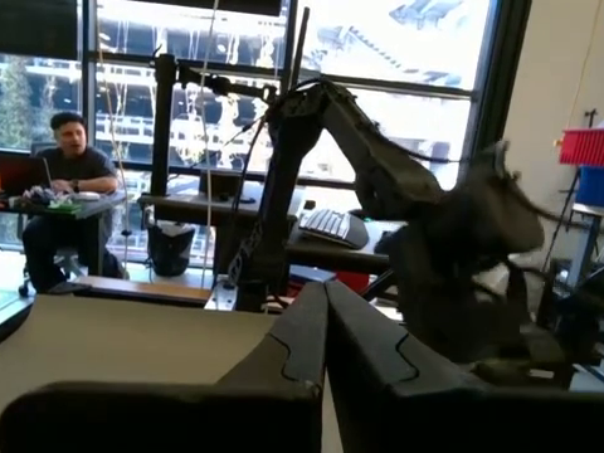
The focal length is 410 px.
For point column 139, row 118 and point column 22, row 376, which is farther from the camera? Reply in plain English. From the camera's viewpoint, the farther of point column 139, row 118 and point column 22, row 376 is point column 139, row 118.
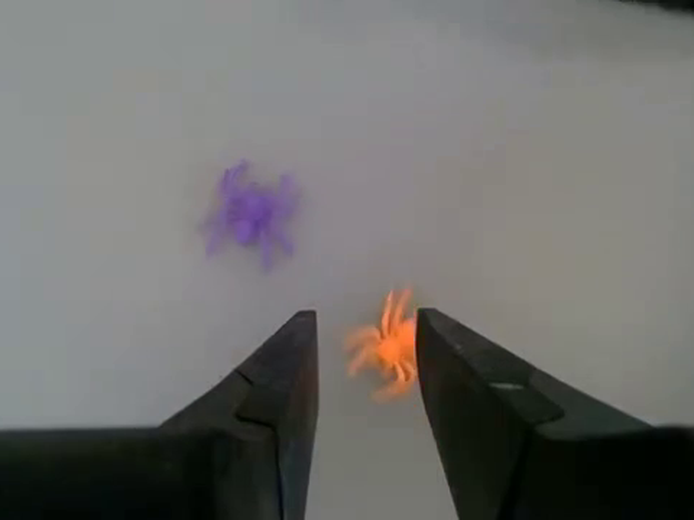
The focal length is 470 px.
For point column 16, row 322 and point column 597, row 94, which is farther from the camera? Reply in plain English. From the camera's viewpoint, the farther of point column 16, row 322 and point column 597, row 94 is point column 597, row 94.
